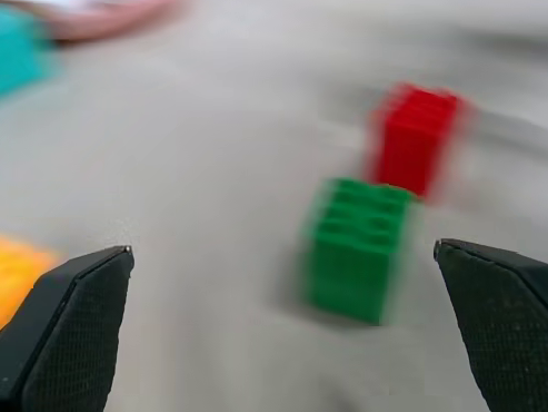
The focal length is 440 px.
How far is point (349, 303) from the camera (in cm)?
15.4
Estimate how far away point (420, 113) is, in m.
0.186
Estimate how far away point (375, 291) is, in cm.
14.6
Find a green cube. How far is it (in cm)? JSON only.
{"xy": [354, 235], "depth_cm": 14.0}
